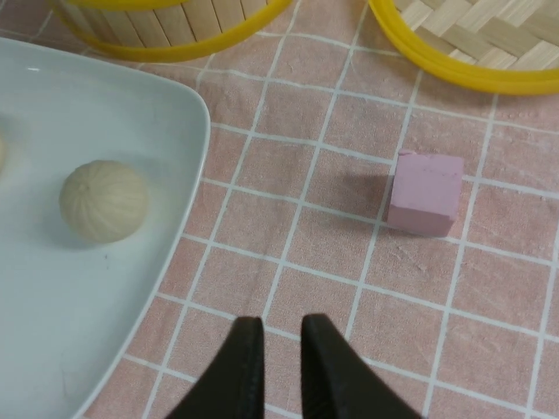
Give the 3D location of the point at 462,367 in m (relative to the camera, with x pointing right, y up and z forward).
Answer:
(0.096, -0.083, 0.282)

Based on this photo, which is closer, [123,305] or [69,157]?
[123,305]

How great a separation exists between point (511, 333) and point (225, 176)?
0.625 feet

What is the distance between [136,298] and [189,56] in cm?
17.8

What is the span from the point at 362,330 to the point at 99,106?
0.771ft

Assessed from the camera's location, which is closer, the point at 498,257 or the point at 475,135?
the point at 498,257

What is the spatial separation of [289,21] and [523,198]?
198mm

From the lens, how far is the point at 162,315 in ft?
1.034

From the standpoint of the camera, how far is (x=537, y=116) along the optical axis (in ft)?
1.080

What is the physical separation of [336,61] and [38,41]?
234mm

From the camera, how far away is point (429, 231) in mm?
302

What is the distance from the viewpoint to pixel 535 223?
305mm

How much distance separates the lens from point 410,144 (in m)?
0.332

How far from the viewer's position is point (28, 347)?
0.314m

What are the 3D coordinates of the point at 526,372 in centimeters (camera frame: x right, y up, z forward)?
(12.7, -8.4, 27.7)

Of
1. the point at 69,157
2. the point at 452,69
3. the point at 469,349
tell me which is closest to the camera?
the point at 469,349

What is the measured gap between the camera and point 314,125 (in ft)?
1.137

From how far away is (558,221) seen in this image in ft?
0.995

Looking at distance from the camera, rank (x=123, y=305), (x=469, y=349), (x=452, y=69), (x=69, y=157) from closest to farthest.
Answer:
(x=469, y=349) < (x=123, y=305) < (x=452, y=69) < (x=69, y=157)

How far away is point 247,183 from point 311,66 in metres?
0.094

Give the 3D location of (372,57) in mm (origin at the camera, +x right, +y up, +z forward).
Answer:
(63, 102, 361)

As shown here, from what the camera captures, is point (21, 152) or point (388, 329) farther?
point (21, 152)

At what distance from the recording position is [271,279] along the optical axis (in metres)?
0.314
